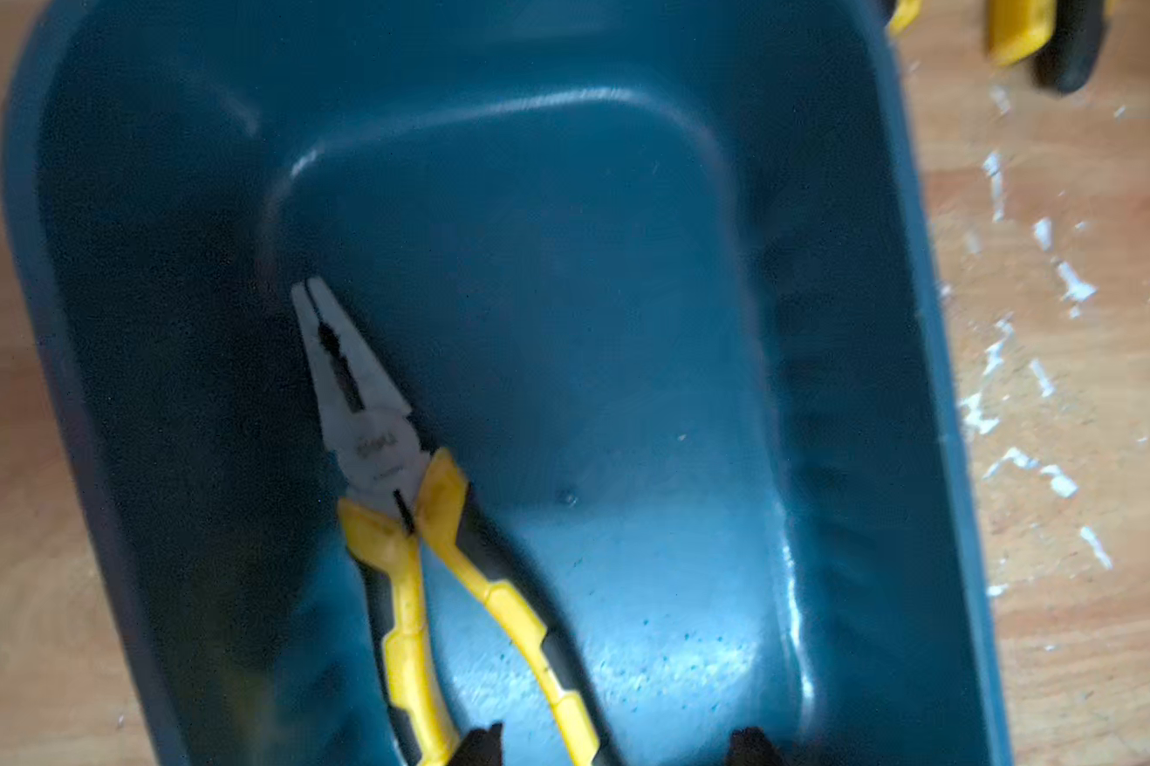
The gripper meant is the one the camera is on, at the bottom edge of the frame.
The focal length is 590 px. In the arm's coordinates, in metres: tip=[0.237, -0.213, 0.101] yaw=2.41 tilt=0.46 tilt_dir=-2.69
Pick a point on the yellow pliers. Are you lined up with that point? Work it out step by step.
Yellow pliers: pixel (407, 502)
Spot straight below the gripper: (554, 592)
Error right in the picture ≈ -0.040 m
Error up in the picture ≈ 0.029 m
Picture right, in the arm's axes = (cos(yaw), sin(yaw)) = (cos(2.41), sin(2.41)) = (-0.744, 0.668)
Picture up, in the arm's axes = (-sin(yaw), cos(yaw)) = (-0.668, -0.744)
Move = error right × picture right + error up × picture up = -0.040 × (-0.744, 0.668) + 0.029 × (-0.668, -0.744) = (0.010, -0.048) m
Goal = tip + move = (0.237, -0.213) + (0.010, -0.048) = (0.247, -0.261) m
Distance to move = √(0.010² + (-0.048)²) = 0.049 m
Lined up (within 0.02 m)? 0.049 ≥ 0.02, so no
